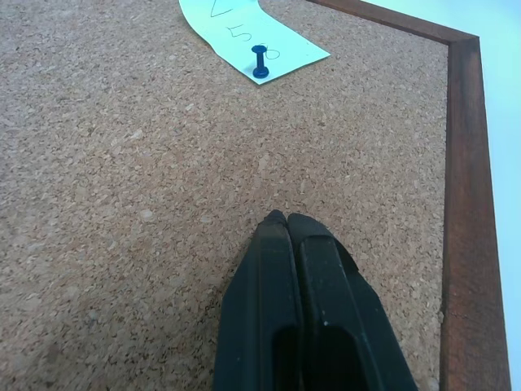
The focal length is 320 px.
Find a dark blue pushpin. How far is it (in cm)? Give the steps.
Position in the image: (259, 64)
Endpoints: (259, 45), (261, 78)
Span in pixels = sqrt((261 - 259)**2 + (78 - 45)**2) = 33 px
Actual span ~ 1.4 cm
Depth = focal length * actual span / span in pixels = 320 * 1.4 / 33 = 13.6 cm
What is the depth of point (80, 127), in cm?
11.9
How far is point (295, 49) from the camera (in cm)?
16.8
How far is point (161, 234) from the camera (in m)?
0.099
